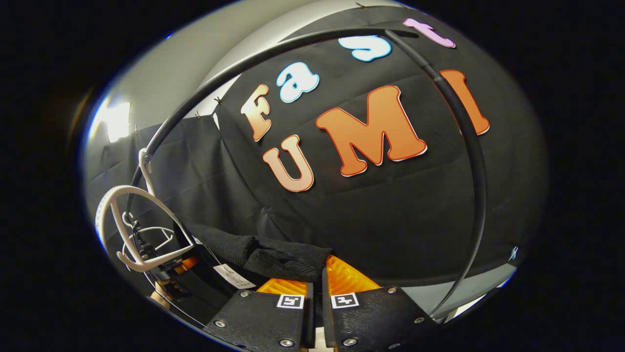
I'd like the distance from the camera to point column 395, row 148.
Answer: around 19.8 inches
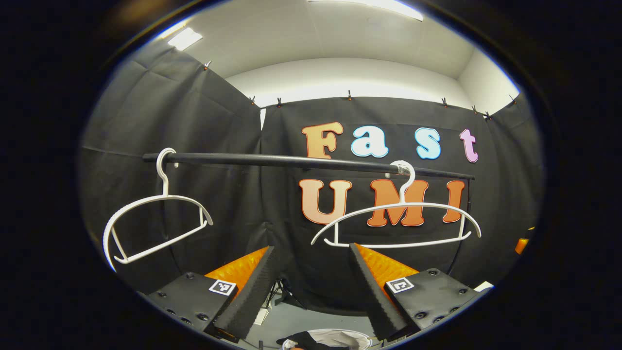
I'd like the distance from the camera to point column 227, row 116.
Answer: around 31.8 inches
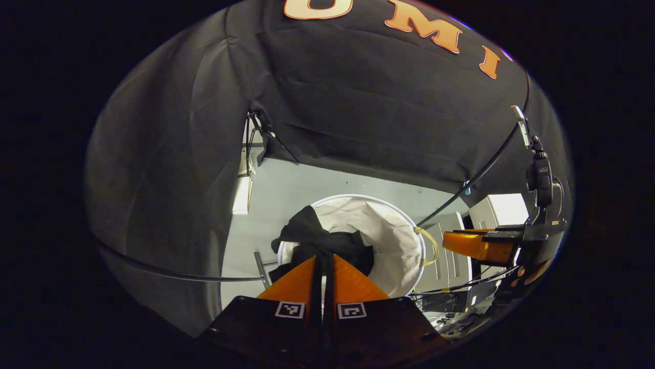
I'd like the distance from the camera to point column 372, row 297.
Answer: around 3.0 inches
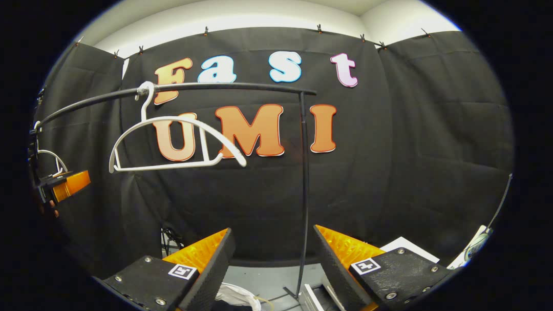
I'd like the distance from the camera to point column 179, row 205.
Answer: around 37.5 inches
